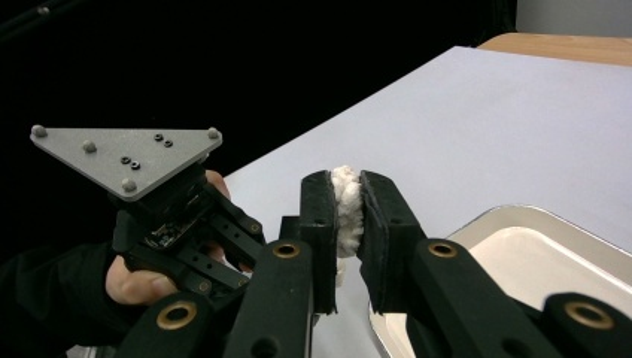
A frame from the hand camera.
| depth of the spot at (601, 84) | 33.6 centimetres |
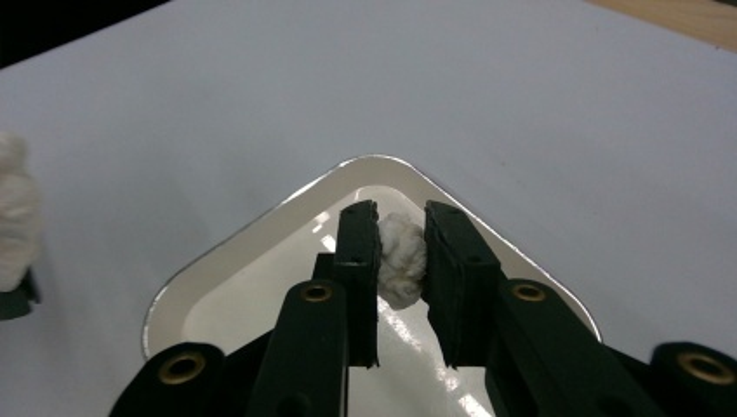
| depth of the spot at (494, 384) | 7.1 centimetres |
